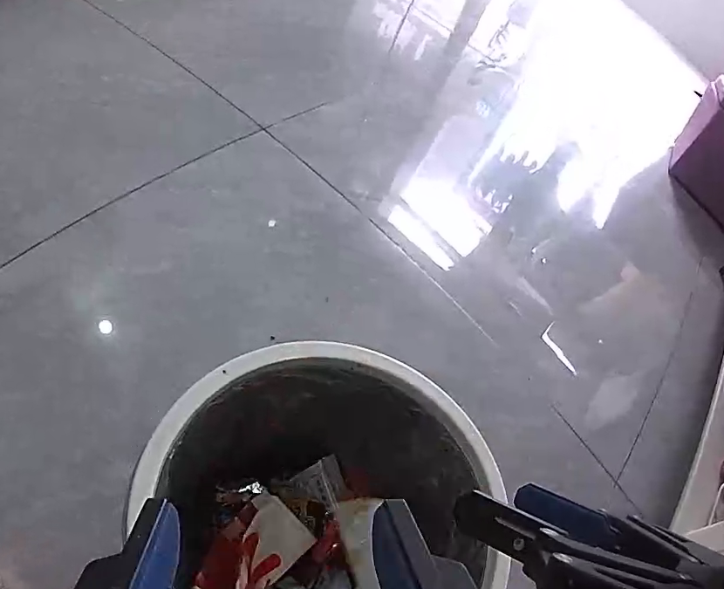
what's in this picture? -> A round bin with a pale rim holding wrappers and packaging, on a shiny grey tiled floor, with gripper jaws in front of it.
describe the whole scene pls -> A round bin with a light rim and dark interior sits on glossy grey tiles, with red, white and clear packaging inside. Black and blue gripper parts reach in from the bottom edge. Bright reflections cover the upper right of the floor, and a purplish object is partly visible at the right edge.
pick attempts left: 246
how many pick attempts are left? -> 246 pick attempts
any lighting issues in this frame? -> Strong glare on the floor, upper right
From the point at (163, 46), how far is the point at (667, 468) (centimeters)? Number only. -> 119.8
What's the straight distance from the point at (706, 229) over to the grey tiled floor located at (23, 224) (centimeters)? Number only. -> 165.5
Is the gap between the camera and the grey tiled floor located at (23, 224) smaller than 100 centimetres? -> Yes
